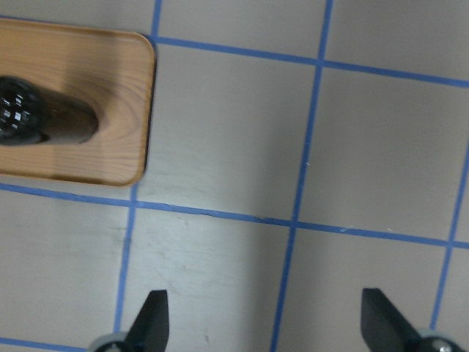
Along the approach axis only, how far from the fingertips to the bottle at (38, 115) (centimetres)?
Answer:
approximately 18.6 cm
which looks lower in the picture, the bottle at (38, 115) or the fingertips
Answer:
the fingertips
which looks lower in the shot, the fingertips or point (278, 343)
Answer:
point (278, 343)
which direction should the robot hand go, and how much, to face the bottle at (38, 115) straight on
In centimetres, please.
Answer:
left by 20.9 cm, then up by 10.0 cm
